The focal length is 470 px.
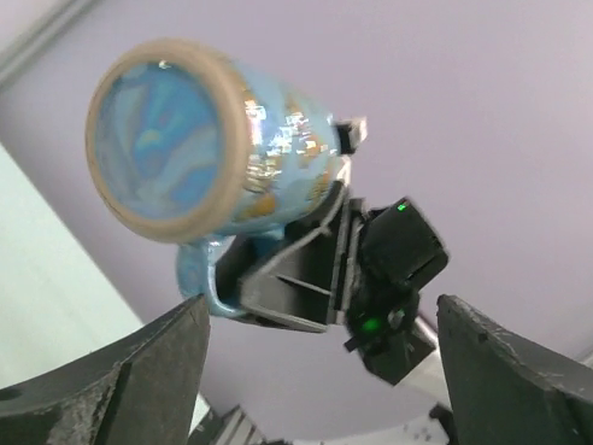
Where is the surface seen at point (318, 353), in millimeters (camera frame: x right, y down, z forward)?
(40, 235, 830)

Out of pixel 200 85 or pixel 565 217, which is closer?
pixel 200 85

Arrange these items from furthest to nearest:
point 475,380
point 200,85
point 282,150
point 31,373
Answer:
point 31,373, point 282,150, point 200,85, point 475,380

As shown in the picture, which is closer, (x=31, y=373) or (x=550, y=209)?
(x=31, y=373)

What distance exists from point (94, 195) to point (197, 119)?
747 mm

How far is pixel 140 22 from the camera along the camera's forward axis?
852mm

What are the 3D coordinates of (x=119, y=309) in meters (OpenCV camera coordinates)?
(-0.280, 0.139, 0.759)

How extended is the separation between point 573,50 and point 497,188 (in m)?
0.255

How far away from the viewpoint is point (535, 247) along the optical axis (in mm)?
769

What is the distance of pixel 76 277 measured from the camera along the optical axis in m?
0.722

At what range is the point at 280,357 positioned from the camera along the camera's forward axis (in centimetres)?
83.7

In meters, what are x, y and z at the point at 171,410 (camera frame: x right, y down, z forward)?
(-0.030, 0.046, 0.114)

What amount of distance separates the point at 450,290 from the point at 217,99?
0.687 metres

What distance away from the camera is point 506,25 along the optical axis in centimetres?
76.8

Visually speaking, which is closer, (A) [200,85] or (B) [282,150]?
(A) [200,85]

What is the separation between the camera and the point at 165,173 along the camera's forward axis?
0.205m

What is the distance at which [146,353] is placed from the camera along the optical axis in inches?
3.95

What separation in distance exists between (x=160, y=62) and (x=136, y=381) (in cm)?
14.6

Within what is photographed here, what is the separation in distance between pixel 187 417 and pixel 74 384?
0.052 m

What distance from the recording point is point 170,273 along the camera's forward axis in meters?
0.855

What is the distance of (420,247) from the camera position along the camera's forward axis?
0.384m

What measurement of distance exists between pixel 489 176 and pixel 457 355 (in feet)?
2.367

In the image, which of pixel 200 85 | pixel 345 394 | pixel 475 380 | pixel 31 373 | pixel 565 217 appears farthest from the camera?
pixel 345 394
